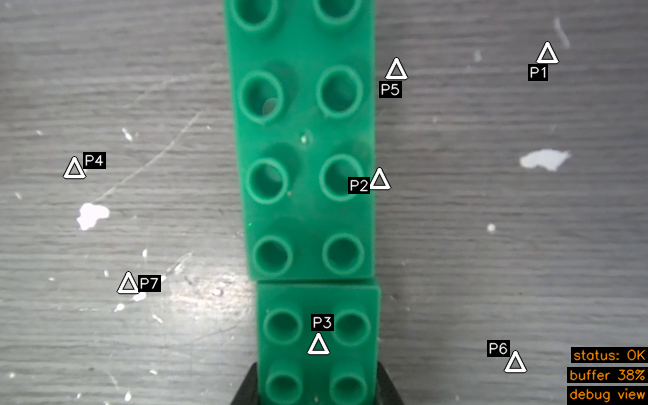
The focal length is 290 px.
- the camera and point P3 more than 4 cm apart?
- yes
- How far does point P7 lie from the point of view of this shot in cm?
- 9.3 cm
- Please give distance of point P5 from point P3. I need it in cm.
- 7.0 cm
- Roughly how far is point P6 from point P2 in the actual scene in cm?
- 7.1 cm
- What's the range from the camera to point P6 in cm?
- 9.1 cm
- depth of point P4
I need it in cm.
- 8.7 cm
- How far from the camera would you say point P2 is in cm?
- 8.3 cm
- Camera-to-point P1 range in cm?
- 7.6 cm
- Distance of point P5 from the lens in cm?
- 7.8 cm
